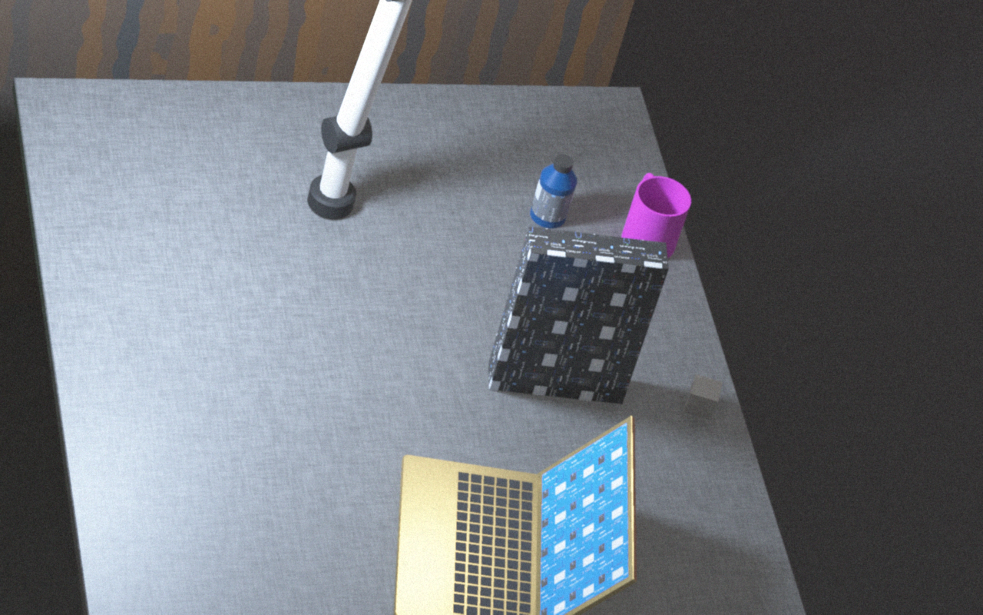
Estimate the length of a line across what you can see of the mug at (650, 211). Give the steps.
Physical span ≈ 8.7 cm
Endpoints: (631, 205), (684, 223)
Span in the image = sqrt((684 - 631)^2 + (223 - 205)^2) = 56 px
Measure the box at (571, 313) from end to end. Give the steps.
Physical span ≈ 21.6 cm
Endpoints: (508, 295), (645, 336)
Span in the image = sqrt((645 - 508)^2 + (336 - 295)^2) = 143 px
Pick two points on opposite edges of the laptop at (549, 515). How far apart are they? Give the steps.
Physical span ≈ 35.4 cm
Endpoints: (398, 515), (635, 515)
Span in the image = 635 - 398 = 237 px
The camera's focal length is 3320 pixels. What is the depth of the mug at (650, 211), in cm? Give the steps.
Distance = focal length * physical span / span in the image = 3320 * 8.7 / 56 = 515.8 cm
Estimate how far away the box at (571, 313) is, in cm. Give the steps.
Distance = focal length * physical span / span in the image = 3320 * 21.6 / 143 = 501.5 cm
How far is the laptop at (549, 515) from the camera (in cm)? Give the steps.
Distance = focal length * physical span / span in the image = 3320 * 35.4 / 237 = 495.9 cm
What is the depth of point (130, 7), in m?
5.395
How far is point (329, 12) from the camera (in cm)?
548.8
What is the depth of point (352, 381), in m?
4.951
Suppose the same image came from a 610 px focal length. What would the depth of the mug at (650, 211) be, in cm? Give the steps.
Distance = focal length * physical span / span in the image = 610 * 8.7 / 56 = 94.8 cm
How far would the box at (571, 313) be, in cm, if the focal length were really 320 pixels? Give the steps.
Distance = focal length * physical span / span in the image = 320 * 21.6 / 143 = 48.3 cm
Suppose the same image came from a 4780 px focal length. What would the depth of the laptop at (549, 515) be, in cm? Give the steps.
Distance = focal length * physical span / span in the image = 4780 * 35.4 / 237 = 714.0 cm
